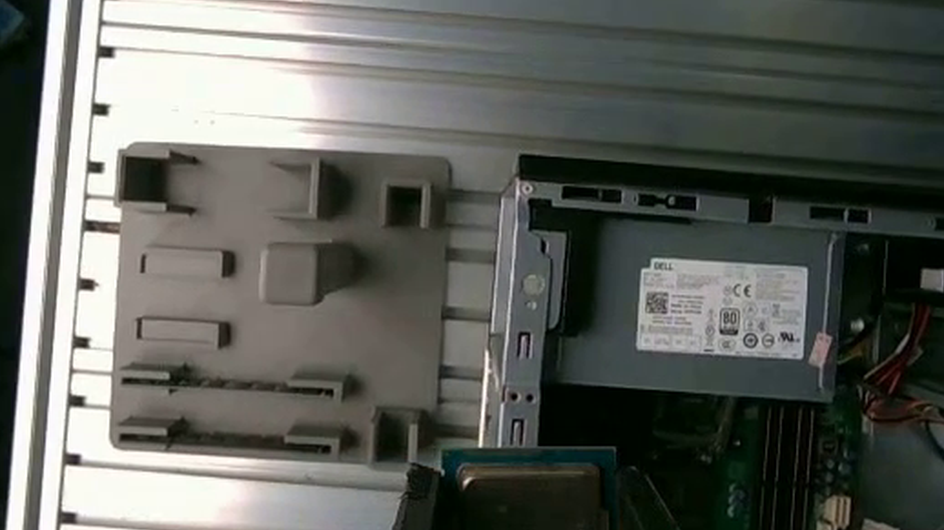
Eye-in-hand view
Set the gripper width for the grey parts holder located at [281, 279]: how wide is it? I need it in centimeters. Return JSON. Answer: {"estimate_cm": 21.5}
